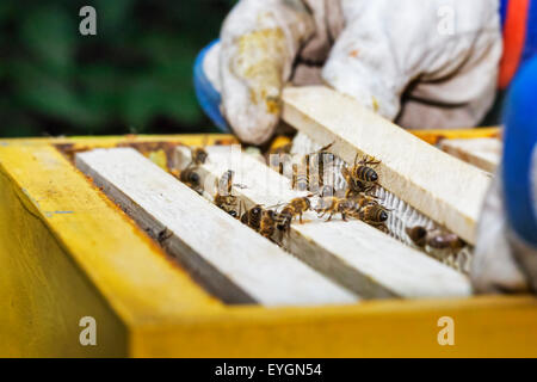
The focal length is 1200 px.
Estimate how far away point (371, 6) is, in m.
0.50
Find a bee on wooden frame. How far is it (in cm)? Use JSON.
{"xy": [227, 195], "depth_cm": 43.1}
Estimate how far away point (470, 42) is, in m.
0.52
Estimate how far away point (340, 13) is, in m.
0.53
